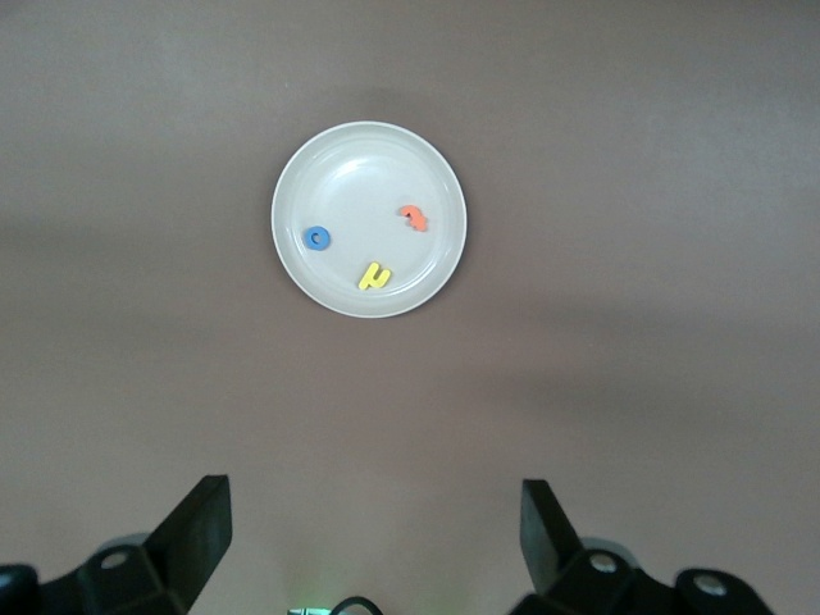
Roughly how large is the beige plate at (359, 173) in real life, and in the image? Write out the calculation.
Actual span ≈ 20.0 cm
Edge pixels: (270, 220), (467, 220)
Span in the image = 467 - 270 = 197 px
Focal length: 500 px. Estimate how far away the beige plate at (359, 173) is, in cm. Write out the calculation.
Distance = focal length * actual span / span in the image = 500 * 20.0 / 197 = 50.8 cm
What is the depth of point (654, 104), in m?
0.497
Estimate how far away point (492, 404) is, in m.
0.582
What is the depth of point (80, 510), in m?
0.627
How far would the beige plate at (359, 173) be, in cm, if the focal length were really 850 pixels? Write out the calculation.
Distance = focal length * actual span / span in the image = 850 * 20.0 / 197 = 86.3 cm
